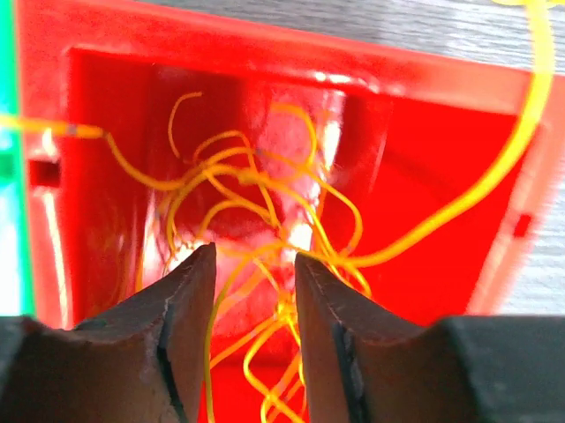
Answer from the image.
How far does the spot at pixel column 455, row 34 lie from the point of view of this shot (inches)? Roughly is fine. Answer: approximately 6 in
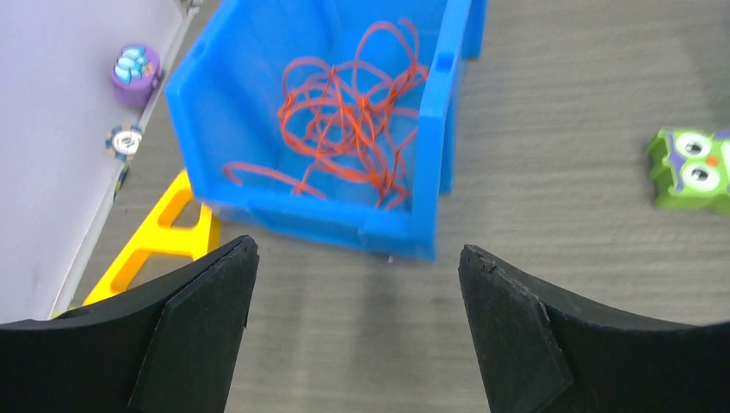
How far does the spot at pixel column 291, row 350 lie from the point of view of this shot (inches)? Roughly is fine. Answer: approximately 9 in
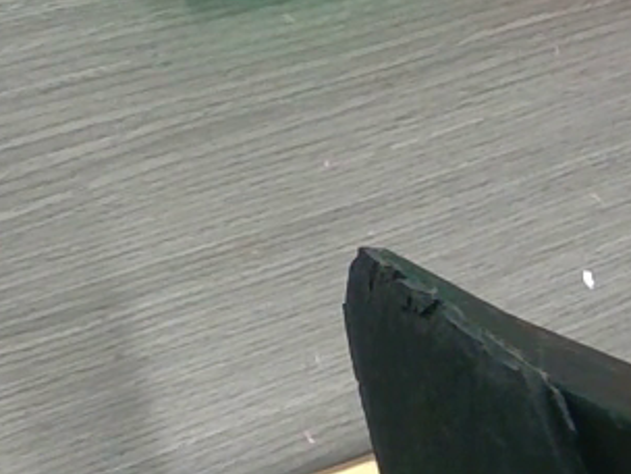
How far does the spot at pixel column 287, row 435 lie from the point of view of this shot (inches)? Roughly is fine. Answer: approximately 11 in
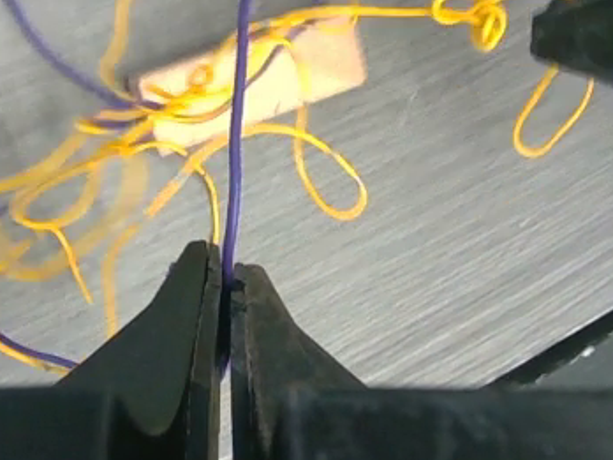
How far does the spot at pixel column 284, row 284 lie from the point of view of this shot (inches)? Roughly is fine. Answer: approximately 11 in
